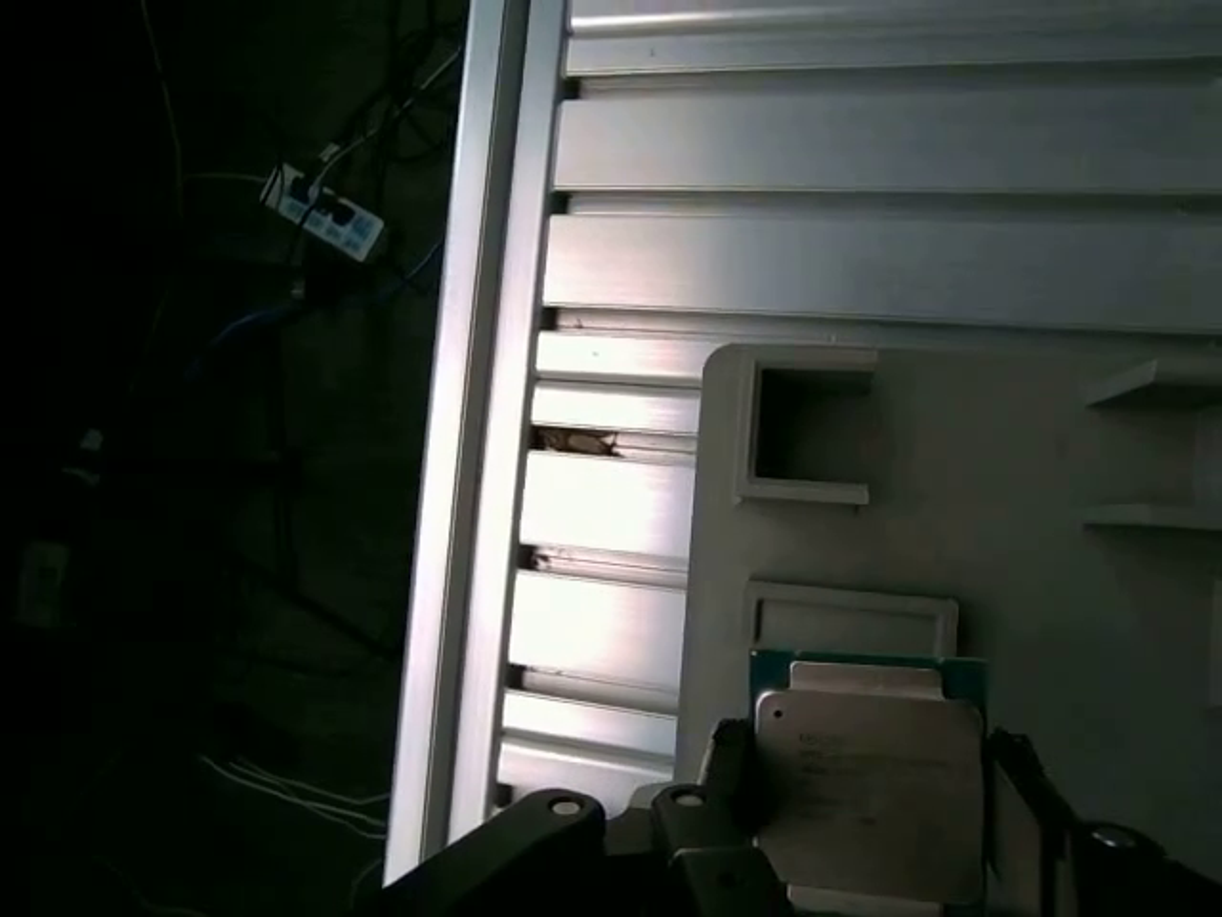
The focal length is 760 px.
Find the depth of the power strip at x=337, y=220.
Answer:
Estimated at 105 cm.
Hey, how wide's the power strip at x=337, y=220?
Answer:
Looks like 6 cm.
